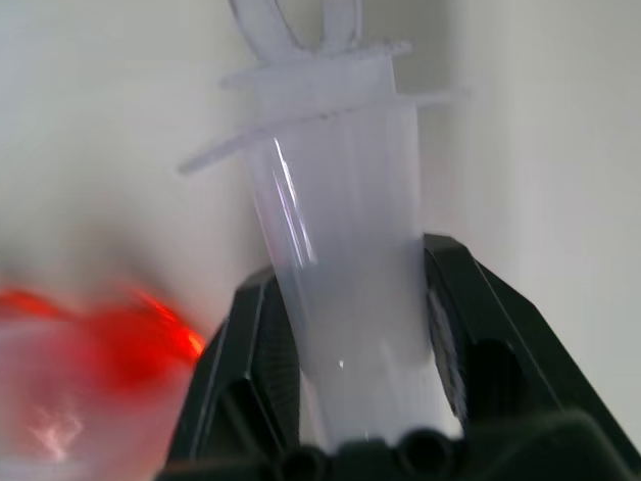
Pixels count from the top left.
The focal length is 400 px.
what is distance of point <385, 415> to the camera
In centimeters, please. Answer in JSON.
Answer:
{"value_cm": 9.0}
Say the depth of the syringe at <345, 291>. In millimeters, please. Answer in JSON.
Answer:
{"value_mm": 78}
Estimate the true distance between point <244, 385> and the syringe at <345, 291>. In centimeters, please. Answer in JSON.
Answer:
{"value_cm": 2.6}
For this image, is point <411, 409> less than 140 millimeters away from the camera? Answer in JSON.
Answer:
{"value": true}
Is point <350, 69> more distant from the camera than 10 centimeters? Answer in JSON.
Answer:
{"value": false}
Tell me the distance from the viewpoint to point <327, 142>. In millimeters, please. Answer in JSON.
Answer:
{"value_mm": 71}
